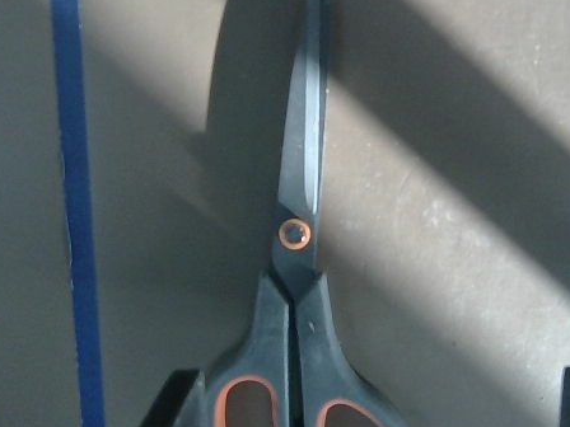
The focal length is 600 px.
Between the surface at [51, 406] and the scissors at [302, 350], the greater distance from the camera belongs to the surface at [51, 406].
The camera is separated from the surface at [428, 313] by 0.20 meters.
The surface at [55, 238] lies at roughly 0.22 meters from the camera.
In the real scene, the scissors at [302, 350] and the surface at [55, 238] are separated by 0.10 meters, point to point.
The camera depth at the surface at [471, 71] is 0.19 meters.
The distance from the camera to the surface at [188, 296] comes out to 0.22 meters.
